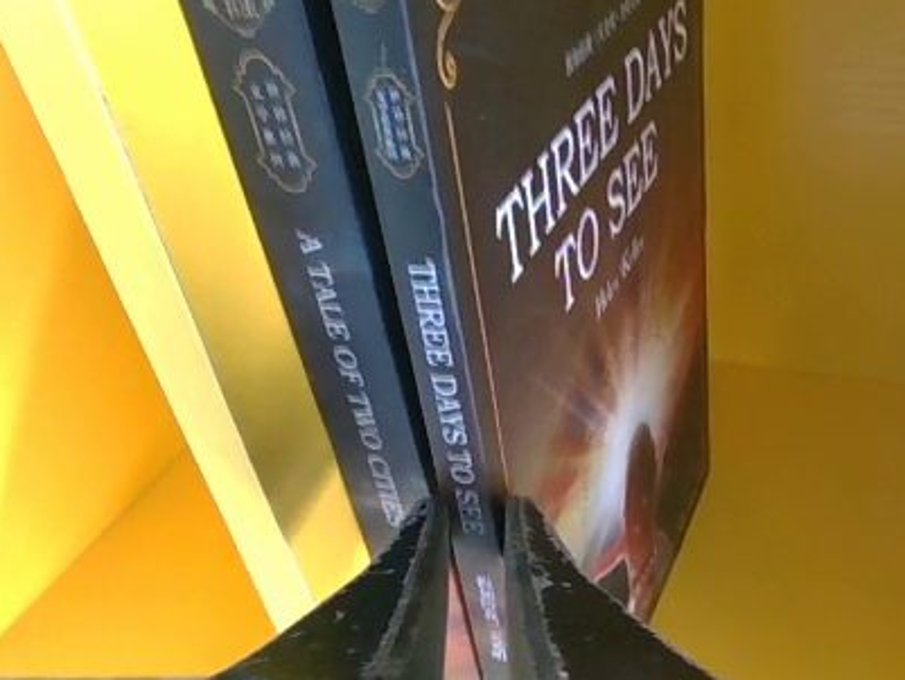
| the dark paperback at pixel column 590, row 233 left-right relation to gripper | right |
